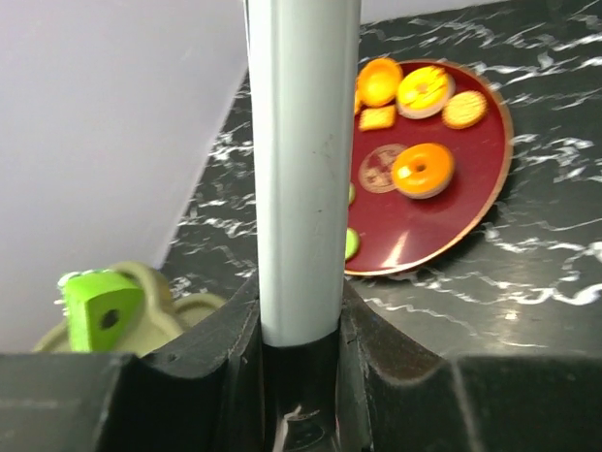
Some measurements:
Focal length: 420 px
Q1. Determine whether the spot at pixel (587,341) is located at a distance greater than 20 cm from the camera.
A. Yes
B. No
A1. A

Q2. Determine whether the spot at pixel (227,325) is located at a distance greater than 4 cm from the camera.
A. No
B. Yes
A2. B

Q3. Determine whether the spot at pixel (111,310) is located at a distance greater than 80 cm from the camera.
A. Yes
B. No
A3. B

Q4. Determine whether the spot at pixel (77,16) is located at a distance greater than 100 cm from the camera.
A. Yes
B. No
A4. B

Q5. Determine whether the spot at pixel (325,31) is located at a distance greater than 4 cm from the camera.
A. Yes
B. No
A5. A

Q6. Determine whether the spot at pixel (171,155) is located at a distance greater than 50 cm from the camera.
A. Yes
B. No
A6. A

